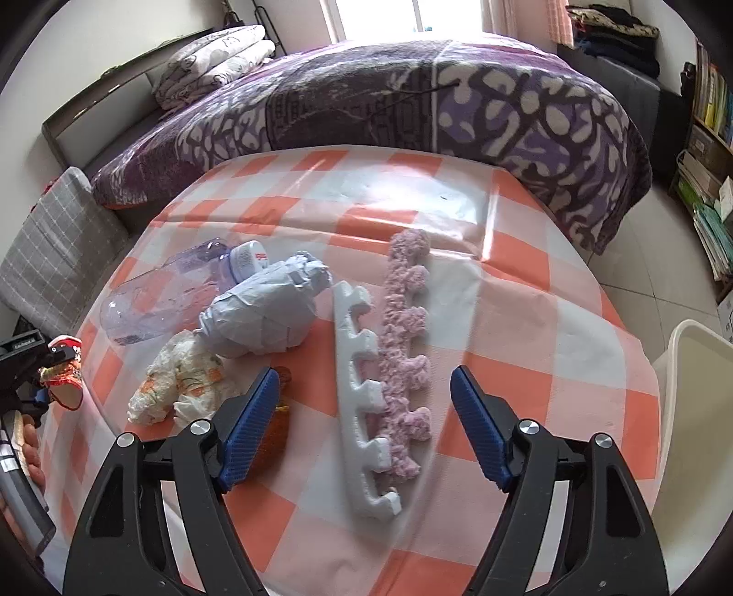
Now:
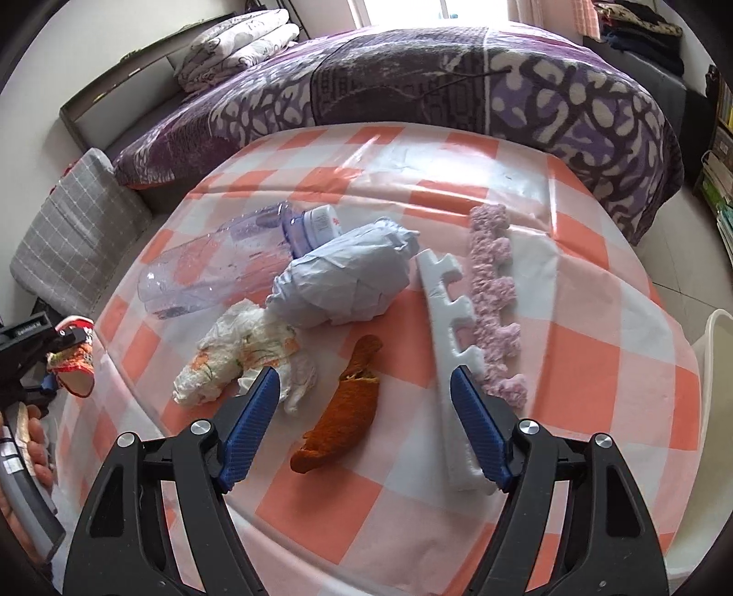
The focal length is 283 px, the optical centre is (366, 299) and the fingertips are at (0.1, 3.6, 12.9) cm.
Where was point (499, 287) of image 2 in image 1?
[407, 318]
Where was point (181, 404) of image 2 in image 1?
[134, 423]
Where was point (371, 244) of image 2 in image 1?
[275, 283]
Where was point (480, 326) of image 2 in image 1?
[385, 358]
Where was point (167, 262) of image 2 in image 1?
[125, 292]
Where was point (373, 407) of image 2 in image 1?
[283, 433]
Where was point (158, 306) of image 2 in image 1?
[118, 334]
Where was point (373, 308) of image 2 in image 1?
[283, 342]
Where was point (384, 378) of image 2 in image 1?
[297, 406]
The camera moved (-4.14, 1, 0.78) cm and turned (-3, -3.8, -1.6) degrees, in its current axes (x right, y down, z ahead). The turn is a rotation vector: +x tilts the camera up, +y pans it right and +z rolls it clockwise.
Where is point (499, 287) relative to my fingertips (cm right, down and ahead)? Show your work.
In image 1: (407, 318)
Lens distortion: too large to triangulate
Estimated depth: about 14.7 cm
Right of the camera: about 7.5 cm
Down from the camera: about -0.7 cm
From the fingertips = (right, down, depth) - fingertips = (7.5, -0.7, 14.7) - (0.1, 3.6, 12.9) = (7.4, -4.3, 1.8) cm
Between the fingers? no
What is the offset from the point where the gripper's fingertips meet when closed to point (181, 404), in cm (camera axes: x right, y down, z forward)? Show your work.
In image 1: (134, 423)
Lens distortion: too large to triangulate
Estimated depth: about 14.6 cm
Right of the camera: about -12.0 cm
Down from the camera: about 6.8 cm
From the fingertips = (right, down, depth) - fingertips = (-12.0, 6.8, 14.6) - (0.1, 3.6, 12.9) = (-12.1, 3.2, 1.7) cm
Between the fingers? no
